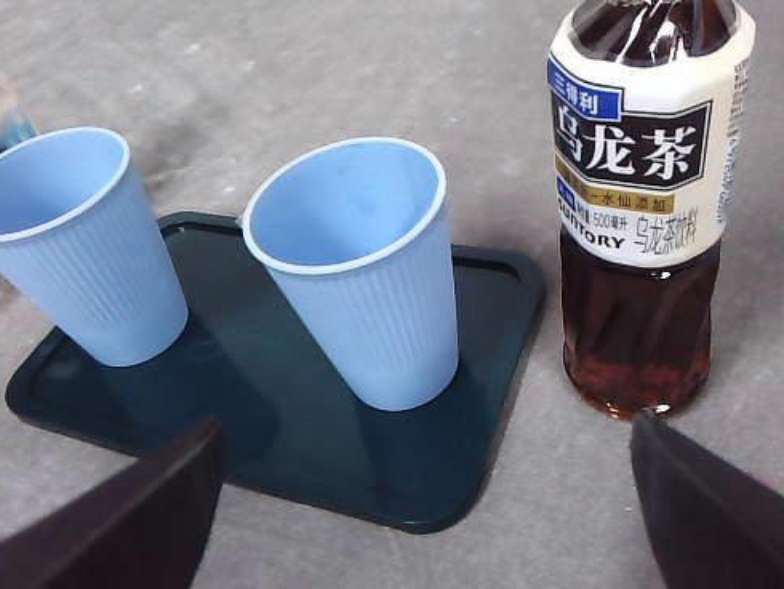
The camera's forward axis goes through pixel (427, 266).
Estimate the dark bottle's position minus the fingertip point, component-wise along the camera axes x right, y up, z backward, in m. (0.064, 0.053, -0.096)
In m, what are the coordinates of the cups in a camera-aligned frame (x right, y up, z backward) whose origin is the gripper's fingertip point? (-0.157, 0.039, -0.196)
